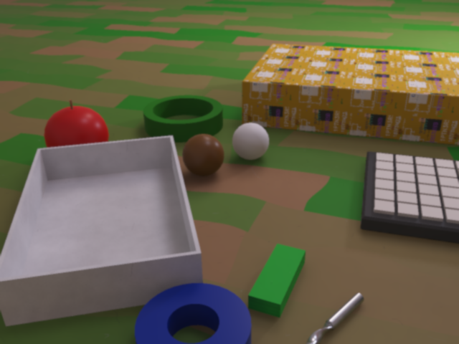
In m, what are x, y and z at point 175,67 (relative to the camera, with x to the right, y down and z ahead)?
(-0.096, -0.186, 0.842)

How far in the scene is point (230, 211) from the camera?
1.414 ft

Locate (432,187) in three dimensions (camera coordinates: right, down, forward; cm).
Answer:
(18.4, 1.4, 43.0)

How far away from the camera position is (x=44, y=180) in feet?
1.528

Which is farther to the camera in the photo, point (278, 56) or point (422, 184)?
point (278, 56)

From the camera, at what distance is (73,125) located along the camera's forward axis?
0.480 m

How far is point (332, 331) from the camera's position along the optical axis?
0.306 metres

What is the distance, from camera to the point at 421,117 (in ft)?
1.772

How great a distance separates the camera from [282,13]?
1271mm

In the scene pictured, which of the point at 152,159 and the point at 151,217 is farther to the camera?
the point at 152,159

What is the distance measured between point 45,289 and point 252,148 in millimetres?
258

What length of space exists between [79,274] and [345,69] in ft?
1.449

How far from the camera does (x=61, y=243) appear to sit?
0.389 m

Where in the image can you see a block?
[277,280]

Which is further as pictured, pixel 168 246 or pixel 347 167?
pixel 347 167

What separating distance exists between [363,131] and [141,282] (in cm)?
35.1

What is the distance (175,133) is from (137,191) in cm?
12.1

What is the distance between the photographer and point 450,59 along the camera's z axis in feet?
2.123
